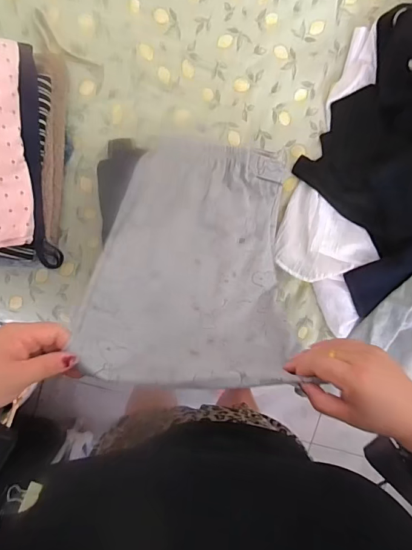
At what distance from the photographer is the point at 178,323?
20.41 inches

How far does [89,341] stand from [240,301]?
0.801ft

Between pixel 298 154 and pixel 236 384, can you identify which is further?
pixel 298 154

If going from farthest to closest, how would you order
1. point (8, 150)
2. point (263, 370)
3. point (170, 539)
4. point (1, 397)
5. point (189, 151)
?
1. point (189, 151)
2. point (8, 150)
3. point (170, 539)
4. point (263, 370)
5. point (1, 397)

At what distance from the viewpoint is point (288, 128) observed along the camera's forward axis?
0.720 m

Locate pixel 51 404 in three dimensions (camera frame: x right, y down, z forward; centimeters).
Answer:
(-50.3, 42.4, 129.3)

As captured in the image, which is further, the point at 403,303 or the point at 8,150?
the point at 403,303

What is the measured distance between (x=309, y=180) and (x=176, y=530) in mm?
577

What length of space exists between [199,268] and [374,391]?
12.64 inches

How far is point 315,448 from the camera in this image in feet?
4.141

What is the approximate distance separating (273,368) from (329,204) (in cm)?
38.6

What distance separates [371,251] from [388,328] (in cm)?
13.8

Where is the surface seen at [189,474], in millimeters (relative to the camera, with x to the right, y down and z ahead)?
(-20, 249, 487)

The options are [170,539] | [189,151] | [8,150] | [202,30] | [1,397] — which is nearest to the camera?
[1,397]

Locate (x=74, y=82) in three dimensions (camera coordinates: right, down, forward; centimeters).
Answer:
(-21.9, -32.0, 69.5)

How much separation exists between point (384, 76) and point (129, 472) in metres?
0.714

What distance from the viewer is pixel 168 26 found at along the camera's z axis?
0.698 metres

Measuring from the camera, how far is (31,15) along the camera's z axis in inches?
26.99

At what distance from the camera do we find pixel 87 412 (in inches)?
50.10

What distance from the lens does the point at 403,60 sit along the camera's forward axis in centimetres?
62.9

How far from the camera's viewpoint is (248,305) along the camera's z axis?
0.575m

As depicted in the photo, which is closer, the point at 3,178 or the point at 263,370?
the point at 263,370

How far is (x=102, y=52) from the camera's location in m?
0.696
